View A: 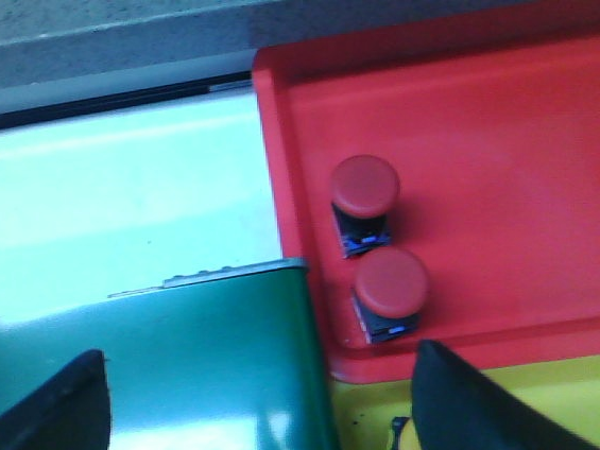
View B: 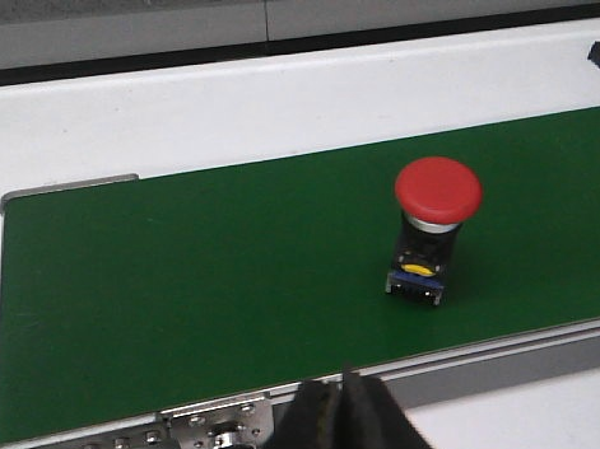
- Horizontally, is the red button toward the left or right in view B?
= right
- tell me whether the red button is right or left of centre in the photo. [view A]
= right
